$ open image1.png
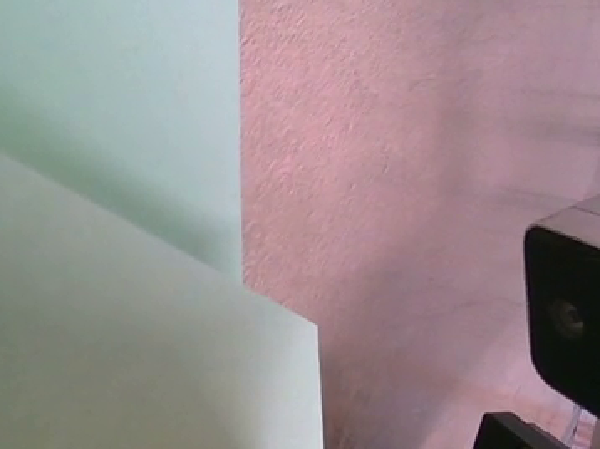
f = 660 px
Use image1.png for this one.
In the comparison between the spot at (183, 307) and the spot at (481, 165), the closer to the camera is the spot at (183, 307).
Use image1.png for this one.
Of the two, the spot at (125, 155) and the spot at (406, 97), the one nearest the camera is the spot at (125, 155).
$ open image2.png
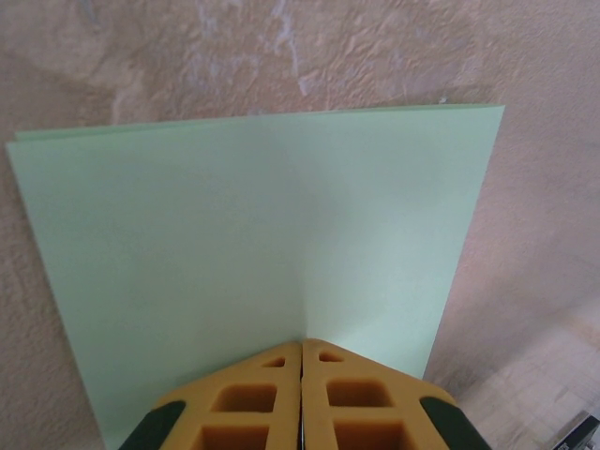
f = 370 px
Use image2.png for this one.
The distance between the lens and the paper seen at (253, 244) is 2.8 inches.
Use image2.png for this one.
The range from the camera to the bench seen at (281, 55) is 2.3 inches.
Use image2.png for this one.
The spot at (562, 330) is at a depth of 8.5 inches.
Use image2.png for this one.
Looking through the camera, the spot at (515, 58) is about 3.6 inches away.
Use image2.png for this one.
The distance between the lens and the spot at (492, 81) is 3.5 inches.
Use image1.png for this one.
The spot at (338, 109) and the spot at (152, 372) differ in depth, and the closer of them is the spot at (152, 372).
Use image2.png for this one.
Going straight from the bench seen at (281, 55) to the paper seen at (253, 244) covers 1.3 inches.
